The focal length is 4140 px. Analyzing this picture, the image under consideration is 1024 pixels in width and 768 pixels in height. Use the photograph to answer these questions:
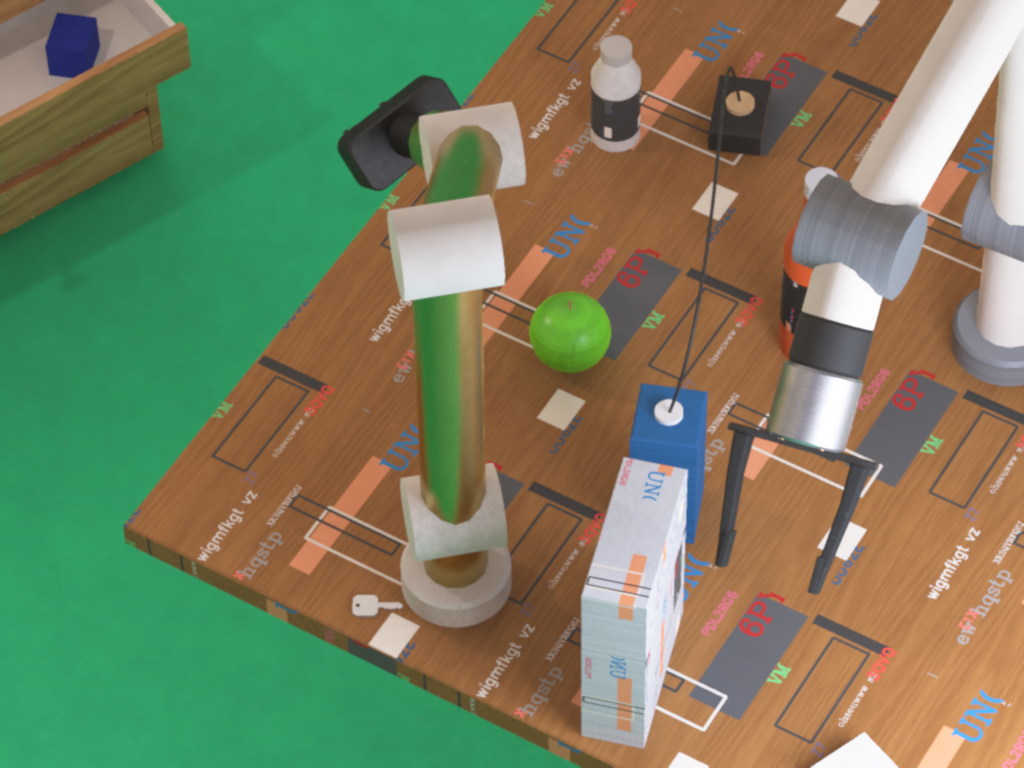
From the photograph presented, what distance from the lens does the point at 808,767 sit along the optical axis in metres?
3.590

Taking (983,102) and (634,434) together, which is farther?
(983,102)

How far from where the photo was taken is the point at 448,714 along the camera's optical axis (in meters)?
4.490

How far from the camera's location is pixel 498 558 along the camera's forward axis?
12.104 feet

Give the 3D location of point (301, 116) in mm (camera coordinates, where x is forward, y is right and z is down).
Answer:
(5032, -256, -325)

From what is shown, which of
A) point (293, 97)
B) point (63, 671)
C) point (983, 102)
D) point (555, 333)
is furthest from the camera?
point (293, 97)

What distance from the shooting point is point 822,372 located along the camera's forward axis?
332.9 centimetres

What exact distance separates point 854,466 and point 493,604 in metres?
0.464

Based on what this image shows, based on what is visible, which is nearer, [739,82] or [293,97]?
[739,82]

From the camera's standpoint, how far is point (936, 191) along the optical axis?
13.109ft

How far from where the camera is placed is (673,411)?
3.642 m

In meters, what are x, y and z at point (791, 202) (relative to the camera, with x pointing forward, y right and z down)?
(3.989, 0.269, -0.175)

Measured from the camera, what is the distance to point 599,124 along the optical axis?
400.9 cm

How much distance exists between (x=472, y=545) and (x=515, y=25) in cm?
162.1

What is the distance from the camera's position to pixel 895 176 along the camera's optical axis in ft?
10.923

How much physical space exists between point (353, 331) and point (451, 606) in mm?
355

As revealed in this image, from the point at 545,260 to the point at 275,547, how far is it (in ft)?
1.364
